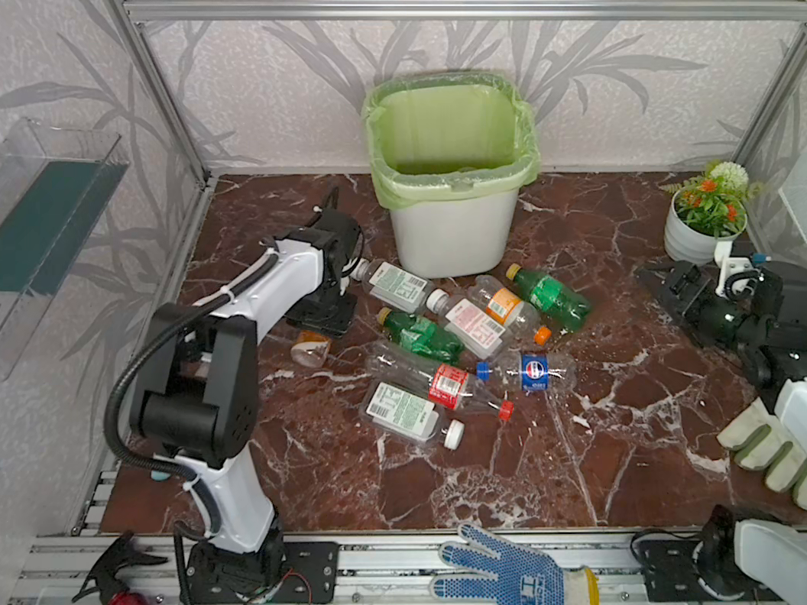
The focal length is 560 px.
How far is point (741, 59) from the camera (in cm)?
108.2
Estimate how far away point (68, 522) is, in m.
0.837
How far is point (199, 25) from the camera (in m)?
1.012
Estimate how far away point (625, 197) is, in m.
1.204
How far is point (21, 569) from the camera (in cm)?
75.4
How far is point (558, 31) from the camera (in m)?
1.036
